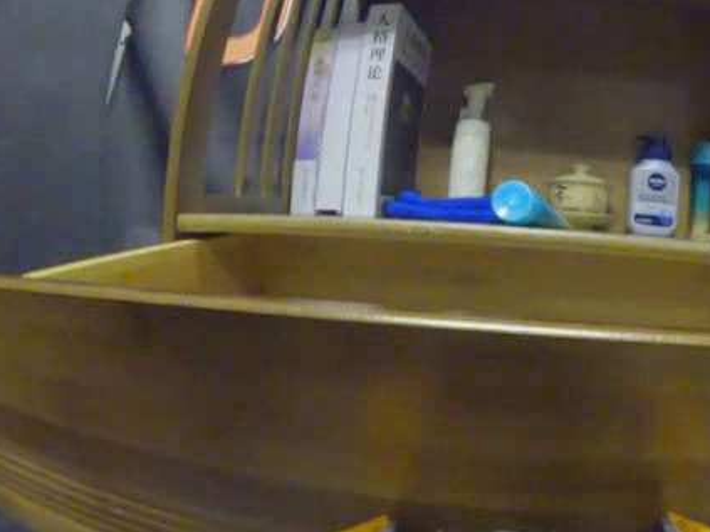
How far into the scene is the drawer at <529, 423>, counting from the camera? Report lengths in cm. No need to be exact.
12 cm.

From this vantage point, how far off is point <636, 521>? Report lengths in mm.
118 mm.

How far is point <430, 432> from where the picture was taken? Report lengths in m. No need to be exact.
0.13 m.

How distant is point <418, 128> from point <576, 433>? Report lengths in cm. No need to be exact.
60 cm.

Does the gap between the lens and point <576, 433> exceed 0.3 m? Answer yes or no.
No.

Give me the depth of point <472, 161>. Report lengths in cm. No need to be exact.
62 cm.

